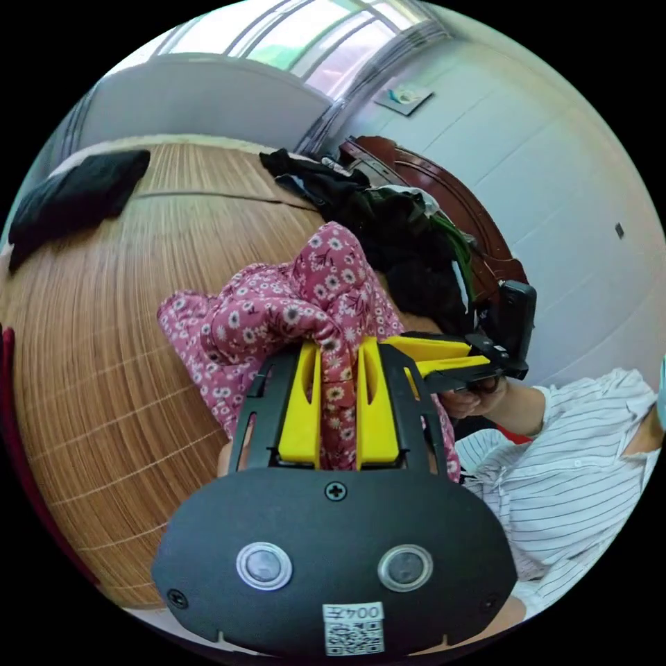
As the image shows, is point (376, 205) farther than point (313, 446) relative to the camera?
Yes

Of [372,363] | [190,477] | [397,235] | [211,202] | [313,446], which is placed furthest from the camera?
[397,235]

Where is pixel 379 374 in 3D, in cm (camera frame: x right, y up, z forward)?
(2.1, -1.7, 9.2)

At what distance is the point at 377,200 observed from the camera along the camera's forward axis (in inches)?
28.19

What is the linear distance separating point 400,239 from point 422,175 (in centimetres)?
123.6

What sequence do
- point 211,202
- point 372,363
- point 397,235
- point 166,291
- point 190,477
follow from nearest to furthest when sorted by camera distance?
point 372,363 → point 190,477 → point 166,291 → point 211,202 → point 397,235

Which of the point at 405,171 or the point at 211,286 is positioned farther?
the point at 405,171

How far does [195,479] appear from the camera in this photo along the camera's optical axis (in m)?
0.170

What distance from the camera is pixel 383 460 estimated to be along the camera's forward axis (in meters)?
0.061

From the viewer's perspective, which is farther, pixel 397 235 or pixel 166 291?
pixel 397 235

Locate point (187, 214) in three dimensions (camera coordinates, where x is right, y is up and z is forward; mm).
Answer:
(-363, 310, 337)

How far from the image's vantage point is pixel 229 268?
0.350 metres

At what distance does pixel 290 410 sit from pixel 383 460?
4.1 centimetres

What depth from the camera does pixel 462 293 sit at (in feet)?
2.836

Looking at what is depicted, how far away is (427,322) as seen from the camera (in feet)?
2.495

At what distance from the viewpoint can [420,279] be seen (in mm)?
717

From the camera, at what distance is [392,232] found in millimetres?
704

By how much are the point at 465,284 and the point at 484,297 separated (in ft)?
1.592

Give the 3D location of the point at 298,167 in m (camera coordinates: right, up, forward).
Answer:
(-0.171, 0.800, 0.689)

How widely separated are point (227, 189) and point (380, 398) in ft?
2.420

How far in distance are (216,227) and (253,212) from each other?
0.154 m

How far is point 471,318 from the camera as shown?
2.996 ft

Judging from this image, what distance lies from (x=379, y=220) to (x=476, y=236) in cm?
106.7
